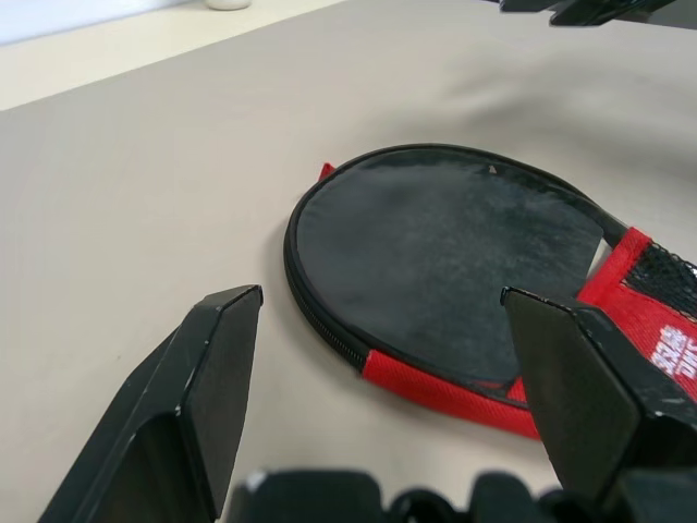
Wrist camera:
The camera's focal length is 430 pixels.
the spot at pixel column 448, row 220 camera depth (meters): 0.242
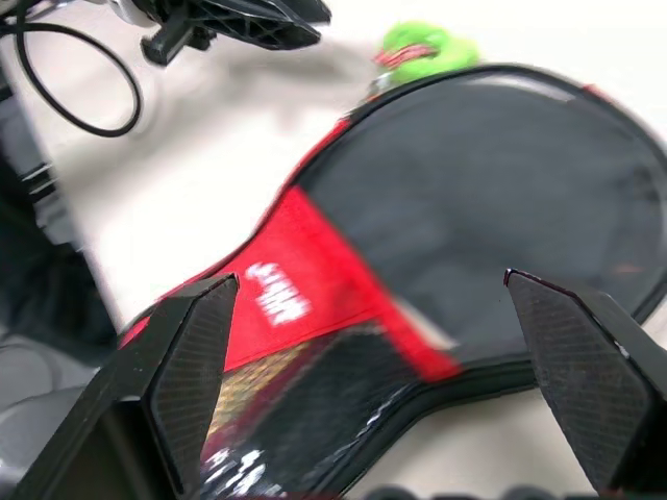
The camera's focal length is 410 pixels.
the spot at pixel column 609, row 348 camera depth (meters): 0.067
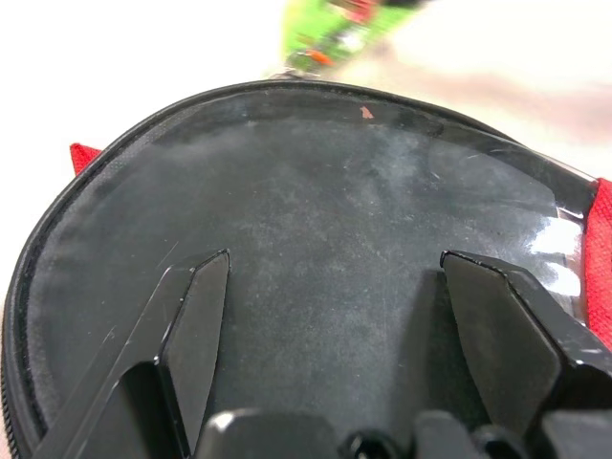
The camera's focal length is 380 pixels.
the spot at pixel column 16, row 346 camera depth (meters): 0.087
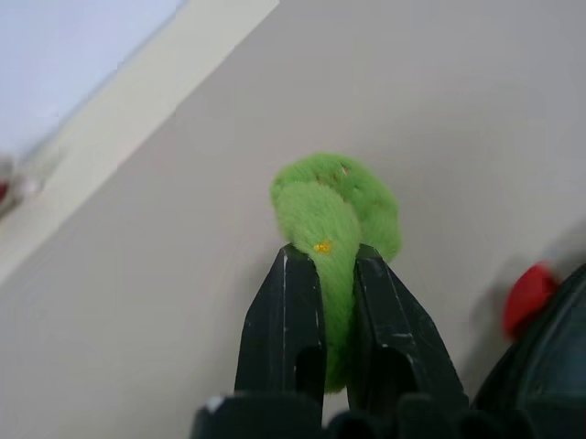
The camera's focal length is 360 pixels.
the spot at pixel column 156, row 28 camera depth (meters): 0.521
